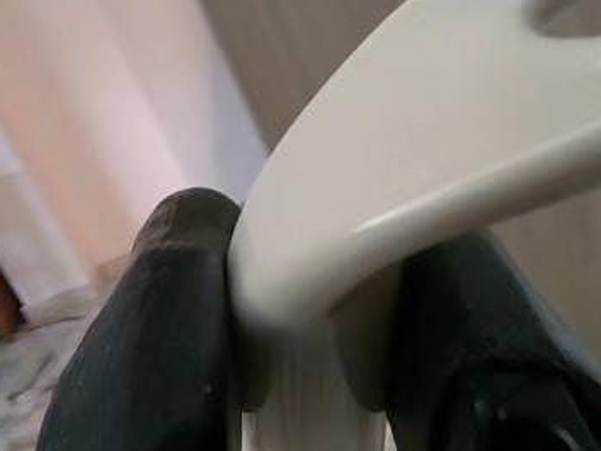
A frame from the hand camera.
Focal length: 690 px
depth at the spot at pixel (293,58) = 0.82 metres.
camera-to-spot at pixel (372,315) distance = 0.07 metres.
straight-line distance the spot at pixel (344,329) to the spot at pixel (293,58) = 0.77 metres.
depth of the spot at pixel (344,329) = 0.07 metres.
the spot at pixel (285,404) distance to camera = 0.08 metres.
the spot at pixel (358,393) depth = 0.08 metres.
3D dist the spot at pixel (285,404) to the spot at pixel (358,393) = 0.01 metres.
